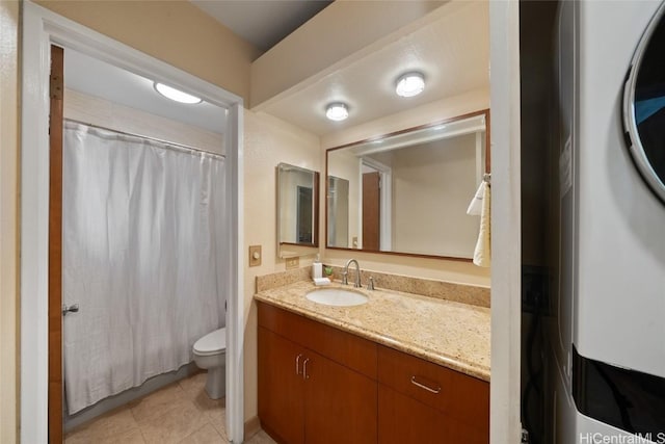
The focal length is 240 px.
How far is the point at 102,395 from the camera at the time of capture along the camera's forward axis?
1.65 m

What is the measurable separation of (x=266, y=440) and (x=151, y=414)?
905 mm

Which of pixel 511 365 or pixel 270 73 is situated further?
pixel 270 73

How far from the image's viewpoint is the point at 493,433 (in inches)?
16.8

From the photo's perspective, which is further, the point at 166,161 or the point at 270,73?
the point at 166,161

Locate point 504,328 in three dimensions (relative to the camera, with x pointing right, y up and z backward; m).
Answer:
(0.29, -0.18, -0.41)

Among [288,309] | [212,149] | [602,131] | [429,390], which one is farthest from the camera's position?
[212,149]

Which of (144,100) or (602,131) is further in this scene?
(144,100)

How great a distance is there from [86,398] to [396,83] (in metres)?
2.75

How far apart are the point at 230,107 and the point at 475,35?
50.6 inches

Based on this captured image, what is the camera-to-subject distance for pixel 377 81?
4.21 ft

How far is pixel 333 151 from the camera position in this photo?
194cm

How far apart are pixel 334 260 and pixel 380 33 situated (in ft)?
4.71

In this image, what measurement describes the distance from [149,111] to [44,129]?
4.48 feet

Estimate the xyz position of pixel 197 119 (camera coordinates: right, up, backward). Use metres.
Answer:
(-1.19, 0.91, -2.13)

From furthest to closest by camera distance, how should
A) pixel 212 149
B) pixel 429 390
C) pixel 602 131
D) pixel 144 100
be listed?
pixel 212 149
pixel 144 100
pixel 429 390
pixel 602 131

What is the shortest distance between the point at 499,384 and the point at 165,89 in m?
2.20

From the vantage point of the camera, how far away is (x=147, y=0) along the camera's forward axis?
1.08m

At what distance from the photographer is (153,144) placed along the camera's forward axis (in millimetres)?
1952

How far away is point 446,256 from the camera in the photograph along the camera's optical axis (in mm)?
1396

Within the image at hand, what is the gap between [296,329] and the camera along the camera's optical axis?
1.26m

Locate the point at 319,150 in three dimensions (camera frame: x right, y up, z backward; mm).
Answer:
(-109, 602, -2021)

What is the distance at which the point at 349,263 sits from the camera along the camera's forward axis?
173cm
